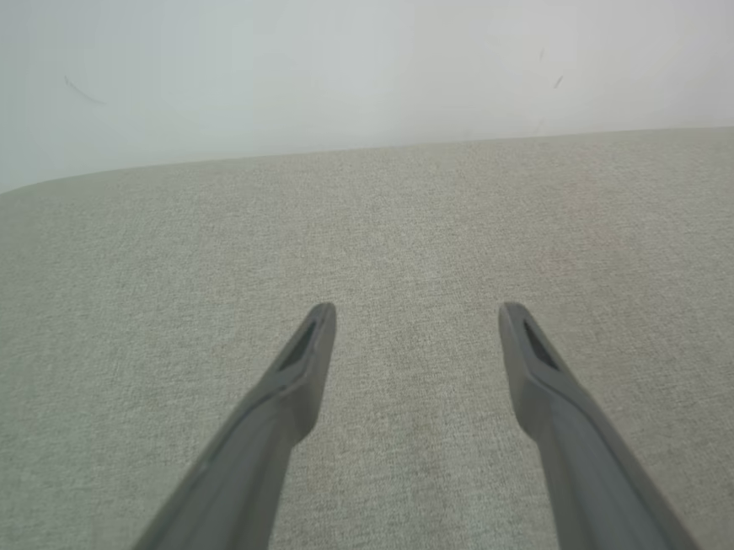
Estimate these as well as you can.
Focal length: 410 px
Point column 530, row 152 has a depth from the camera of 365 millimeters.
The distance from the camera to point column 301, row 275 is 255 millimeters.
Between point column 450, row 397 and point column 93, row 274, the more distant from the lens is point column 93, row 274.
